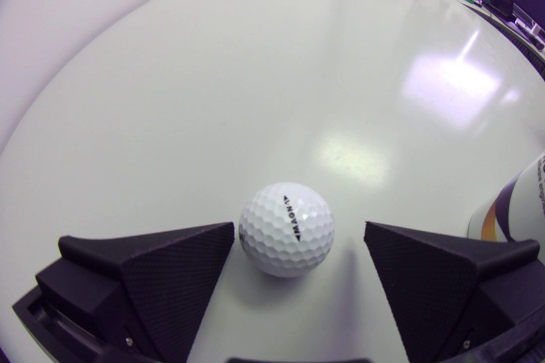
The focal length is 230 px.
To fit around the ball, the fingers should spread 1.6 inches.
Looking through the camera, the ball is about 3.4 inches away.
